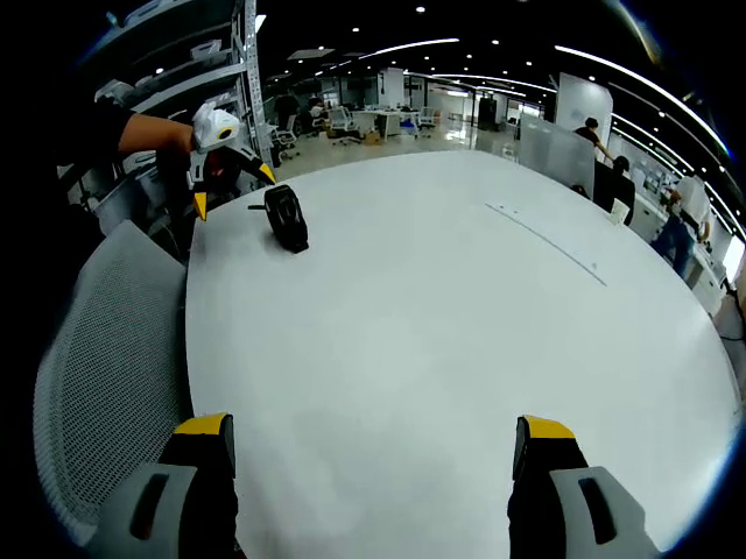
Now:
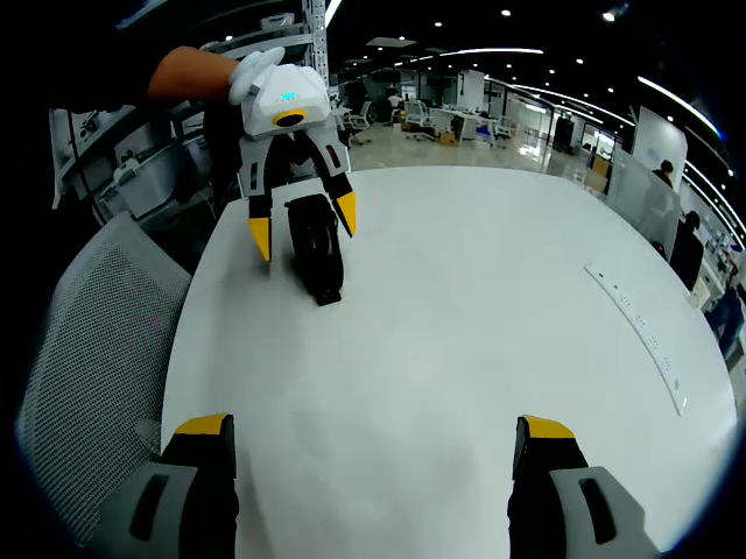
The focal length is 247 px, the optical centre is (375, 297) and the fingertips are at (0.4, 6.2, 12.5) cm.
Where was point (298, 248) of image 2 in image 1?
[276, 221]
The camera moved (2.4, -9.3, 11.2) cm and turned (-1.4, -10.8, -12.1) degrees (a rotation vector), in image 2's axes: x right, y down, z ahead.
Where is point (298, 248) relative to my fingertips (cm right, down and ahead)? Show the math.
Match in image 1: (276, 221)
Lens distortion: too large to triangulate
Estimated depth ≈ 23.0 cm
Right of the camera ≈ -7.5 cm
Down from the camera ≈ -4.8 cm
From the fingertips = (right, down, depth) − fingertips = (-7.5, -4.8, 23.0) − (0.4, 6.2, 12.5) = (-7.9, -11.0, 10.5) cm
Is that point where the fingertips would close? no
